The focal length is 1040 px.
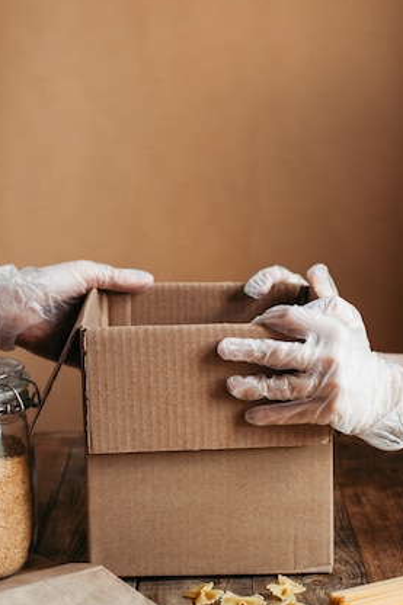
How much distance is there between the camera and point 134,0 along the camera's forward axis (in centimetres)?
173

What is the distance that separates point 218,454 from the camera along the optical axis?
1.11m

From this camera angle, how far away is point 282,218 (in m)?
1.78

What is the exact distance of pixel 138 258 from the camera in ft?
5.90

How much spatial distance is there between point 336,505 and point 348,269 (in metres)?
0.52

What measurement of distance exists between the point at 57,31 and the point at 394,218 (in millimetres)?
647

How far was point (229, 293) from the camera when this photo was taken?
1362 millimetres

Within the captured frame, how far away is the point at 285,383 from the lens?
1072 mm

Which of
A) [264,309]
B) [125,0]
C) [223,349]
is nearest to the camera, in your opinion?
[223,349]

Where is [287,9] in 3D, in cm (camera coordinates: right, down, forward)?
(14, -48, 173)

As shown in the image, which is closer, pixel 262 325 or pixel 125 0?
pixel 262 325

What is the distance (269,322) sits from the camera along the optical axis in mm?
1087

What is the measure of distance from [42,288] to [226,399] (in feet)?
1.27

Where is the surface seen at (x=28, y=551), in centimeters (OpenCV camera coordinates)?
(-19, 28, 115)

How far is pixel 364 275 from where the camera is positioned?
5.86ft

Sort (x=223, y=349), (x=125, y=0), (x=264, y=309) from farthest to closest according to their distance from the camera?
1. (x=125, y=0)
2. (x=264, y=309)
3. (x=223, y=349)

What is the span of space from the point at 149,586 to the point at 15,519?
16cm

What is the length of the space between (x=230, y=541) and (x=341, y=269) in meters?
0.76

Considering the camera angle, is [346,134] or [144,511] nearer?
[144,511]

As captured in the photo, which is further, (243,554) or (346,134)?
(346,134)

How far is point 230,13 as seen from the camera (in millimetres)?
1736

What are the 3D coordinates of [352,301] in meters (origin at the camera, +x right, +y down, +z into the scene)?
(0.26, 0.00, 1.79)

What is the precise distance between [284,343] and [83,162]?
81 cm
